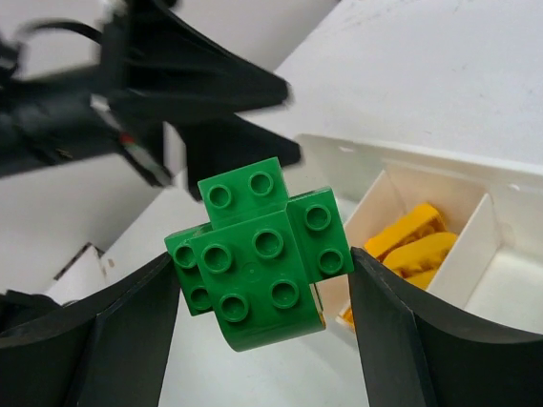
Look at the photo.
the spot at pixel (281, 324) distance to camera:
118 millimetres
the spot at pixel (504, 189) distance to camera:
231 millimetres
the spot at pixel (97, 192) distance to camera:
712 millimetres
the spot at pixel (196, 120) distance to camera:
188 millimetres
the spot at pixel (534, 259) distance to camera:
260 millimetres
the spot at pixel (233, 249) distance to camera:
117 millimetres
